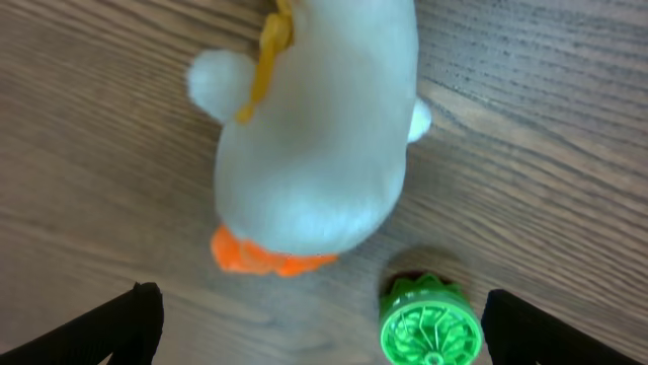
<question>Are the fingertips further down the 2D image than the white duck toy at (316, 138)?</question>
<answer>Yes.</answer>
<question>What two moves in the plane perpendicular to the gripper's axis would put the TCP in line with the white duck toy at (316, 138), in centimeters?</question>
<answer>Left: 0.2 cm, up: 4.1 cm.</answer>
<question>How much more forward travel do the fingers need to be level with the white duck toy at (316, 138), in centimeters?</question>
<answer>Approximately 2.3 cm.</answer>
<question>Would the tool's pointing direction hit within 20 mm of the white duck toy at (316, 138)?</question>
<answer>No.</answer>
